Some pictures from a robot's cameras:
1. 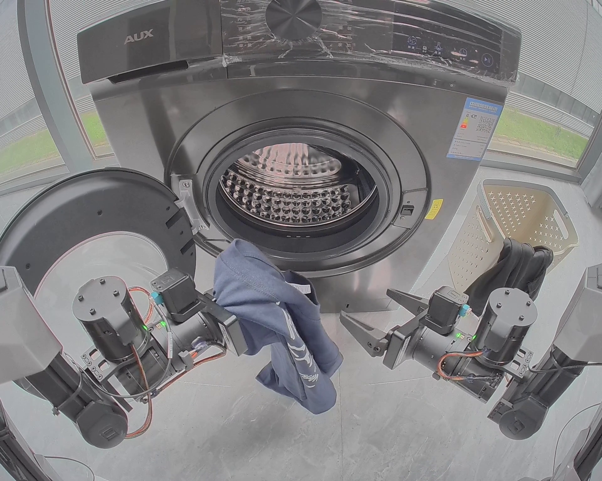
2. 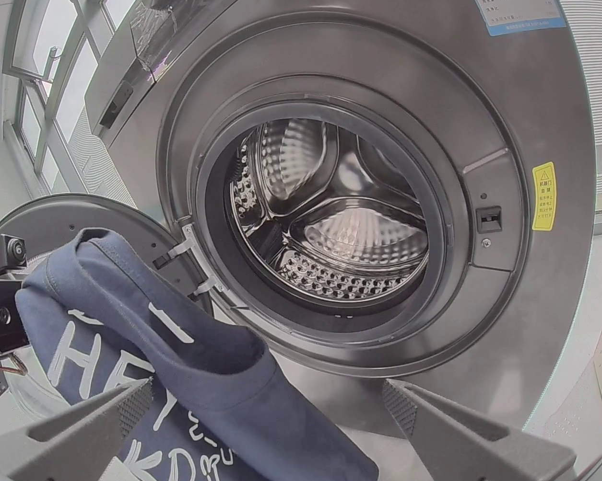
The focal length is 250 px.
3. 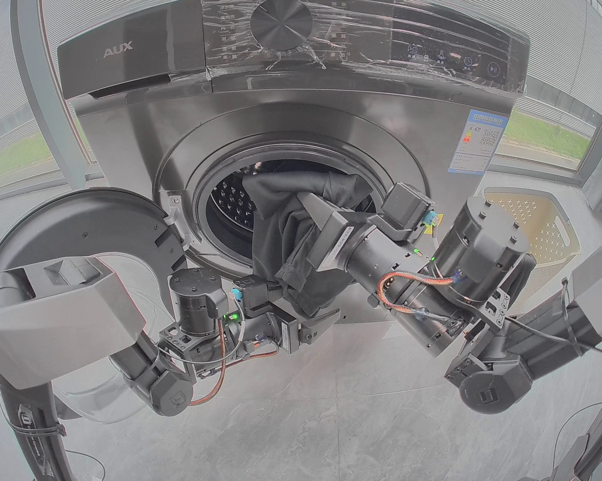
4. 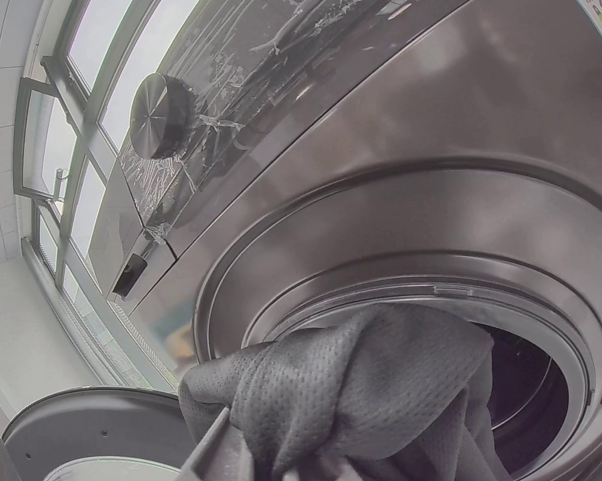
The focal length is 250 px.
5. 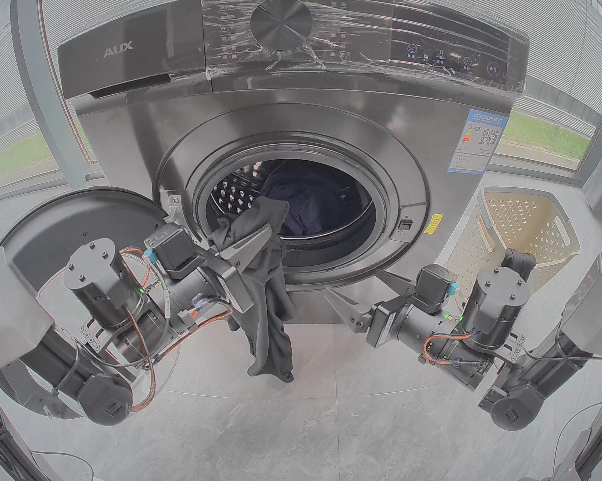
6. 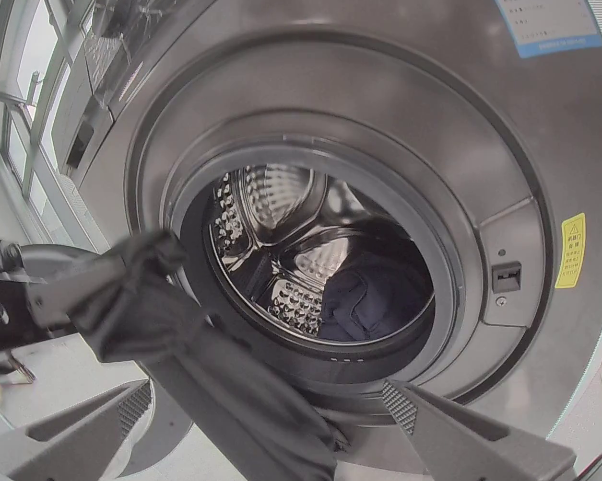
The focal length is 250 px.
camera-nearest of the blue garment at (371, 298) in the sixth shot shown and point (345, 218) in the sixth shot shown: the blue garment at (371, 298) in the sixth shot shown
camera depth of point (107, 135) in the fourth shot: 1267 mm
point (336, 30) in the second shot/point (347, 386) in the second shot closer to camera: point (336, 30) in the second shot
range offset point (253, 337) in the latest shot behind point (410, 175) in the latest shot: 208 mm
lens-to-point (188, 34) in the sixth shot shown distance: 140 mm
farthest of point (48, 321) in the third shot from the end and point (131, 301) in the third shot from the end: point (48, 321) in the third shot from the end
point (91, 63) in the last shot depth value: 172 mm
